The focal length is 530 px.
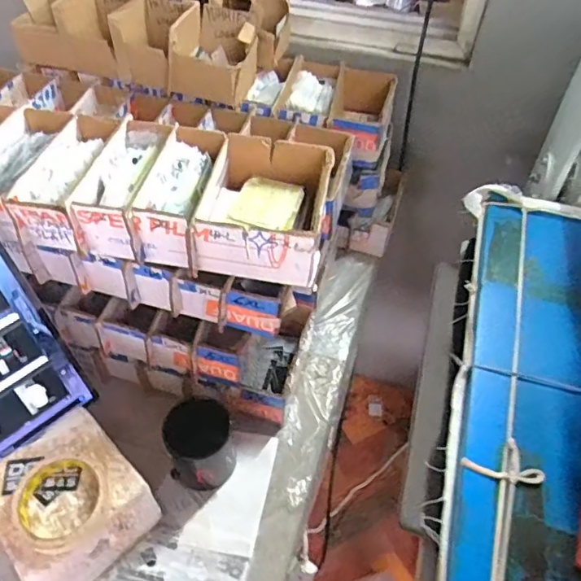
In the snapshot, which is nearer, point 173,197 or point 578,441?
point 578,441

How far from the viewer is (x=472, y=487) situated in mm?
475

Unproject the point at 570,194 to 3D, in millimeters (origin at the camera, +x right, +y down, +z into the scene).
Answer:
(421, -145, 795)

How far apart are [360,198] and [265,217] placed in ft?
0.986

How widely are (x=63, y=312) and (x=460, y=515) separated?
501mm

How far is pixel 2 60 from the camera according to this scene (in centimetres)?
122.7

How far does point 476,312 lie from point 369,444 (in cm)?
97.0

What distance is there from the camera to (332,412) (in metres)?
0.752

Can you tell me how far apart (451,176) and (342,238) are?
1.170 feet

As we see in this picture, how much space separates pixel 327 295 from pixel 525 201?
0.327 metres

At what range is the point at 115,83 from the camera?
85.6 cm

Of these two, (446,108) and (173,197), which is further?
(446,108)

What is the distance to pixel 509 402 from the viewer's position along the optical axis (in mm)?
529

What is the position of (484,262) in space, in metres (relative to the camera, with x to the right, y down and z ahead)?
(0.241, -0.035, 0.657)

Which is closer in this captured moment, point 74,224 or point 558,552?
point 558,552

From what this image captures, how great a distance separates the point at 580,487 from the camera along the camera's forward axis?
1.548 feet

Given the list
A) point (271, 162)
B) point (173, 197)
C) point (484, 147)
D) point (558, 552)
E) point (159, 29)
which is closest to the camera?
point (558, 552)

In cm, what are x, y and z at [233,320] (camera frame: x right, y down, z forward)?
(-6.7, 3.5, 62.0)

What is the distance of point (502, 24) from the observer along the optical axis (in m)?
0.967

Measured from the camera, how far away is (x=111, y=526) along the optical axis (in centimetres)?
56.2

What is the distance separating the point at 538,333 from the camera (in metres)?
0.579

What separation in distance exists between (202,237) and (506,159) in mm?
707

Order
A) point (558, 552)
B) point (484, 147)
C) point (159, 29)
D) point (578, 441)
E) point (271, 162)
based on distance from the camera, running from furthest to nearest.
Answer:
point (484, 147) → point (159, 29) → point (271, 162) → point (578, 441) → point (558, 552)
